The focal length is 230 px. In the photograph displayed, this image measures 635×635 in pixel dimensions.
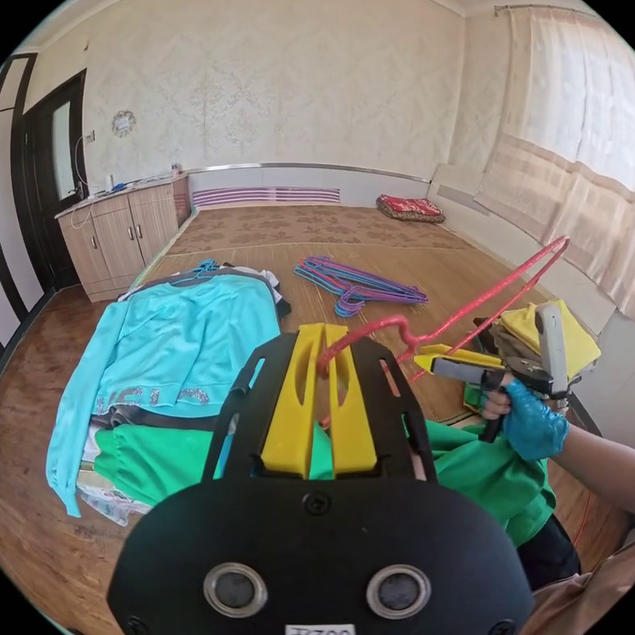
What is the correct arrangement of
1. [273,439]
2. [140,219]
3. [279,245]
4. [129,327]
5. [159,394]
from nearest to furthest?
[273,439] < [159,394] < [129,327] < [279,245] < [140,219]

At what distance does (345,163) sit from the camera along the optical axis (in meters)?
1.994

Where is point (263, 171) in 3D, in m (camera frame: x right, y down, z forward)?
(-0.523, -1.374, 1.893)

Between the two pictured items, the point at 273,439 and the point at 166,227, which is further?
the point at 166,227

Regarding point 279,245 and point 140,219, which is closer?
point 279,245

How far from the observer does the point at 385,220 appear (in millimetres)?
1913

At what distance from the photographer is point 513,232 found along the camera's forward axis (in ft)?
4.526

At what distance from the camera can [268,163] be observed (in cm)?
185.7

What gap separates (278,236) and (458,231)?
176.5 cm

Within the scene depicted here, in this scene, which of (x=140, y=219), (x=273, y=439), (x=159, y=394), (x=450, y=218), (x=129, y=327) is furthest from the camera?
(x=450, y=218)

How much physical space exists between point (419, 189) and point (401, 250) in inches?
61.01

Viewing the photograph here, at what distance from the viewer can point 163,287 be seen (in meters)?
0.751

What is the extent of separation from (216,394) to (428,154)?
2921 millimetres

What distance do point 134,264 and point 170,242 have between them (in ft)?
2.506

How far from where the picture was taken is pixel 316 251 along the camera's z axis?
1207mm

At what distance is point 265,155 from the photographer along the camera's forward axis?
1.807 metres

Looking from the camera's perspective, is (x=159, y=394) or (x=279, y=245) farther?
(x=279, y=245)

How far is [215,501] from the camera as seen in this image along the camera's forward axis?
0.044 m

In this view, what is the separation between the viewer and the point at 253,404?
79 mm

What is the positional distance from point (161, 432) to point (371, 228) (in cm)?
177.9

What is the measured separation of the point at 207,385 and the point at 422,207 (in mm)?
2447

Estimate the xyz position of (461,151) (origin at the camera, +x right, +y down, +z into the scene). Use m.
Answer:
(1.557, -1.837, 1.825)

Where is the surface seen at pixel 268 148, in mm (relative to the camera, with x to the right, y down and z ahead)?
(-463, -1563, 1771)
